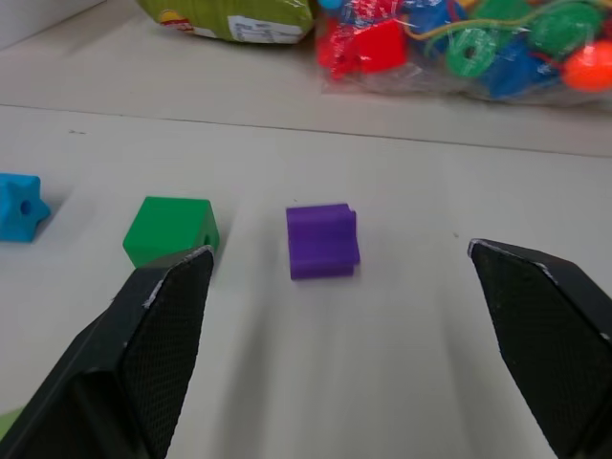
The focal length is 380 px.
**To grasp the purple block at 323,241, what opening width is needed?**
3.0 cm

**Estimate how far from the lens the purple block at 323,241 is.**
16.4 cm

